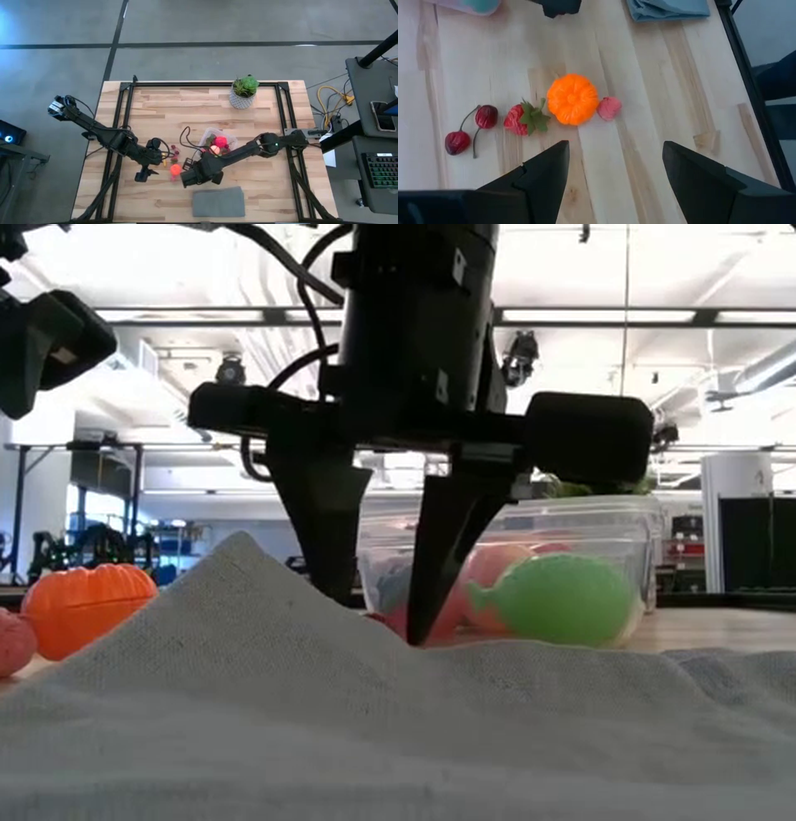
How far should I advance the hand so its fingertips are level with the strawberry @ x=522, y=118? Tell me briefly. 7.9 cm forward.
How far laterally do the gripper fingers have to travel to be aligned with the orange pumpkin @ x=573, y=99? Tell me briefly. 3.5 cm left, more or less.
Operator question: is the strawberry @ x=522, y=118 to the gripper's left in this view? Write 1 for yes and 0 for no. 1
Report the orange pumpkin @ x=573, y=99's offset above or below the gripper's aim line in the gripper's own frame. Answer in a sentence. Go 0.2 cm up.
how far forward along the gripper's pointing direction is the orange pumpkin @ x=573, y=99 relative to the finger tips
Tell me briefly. 9.1 cm forward.
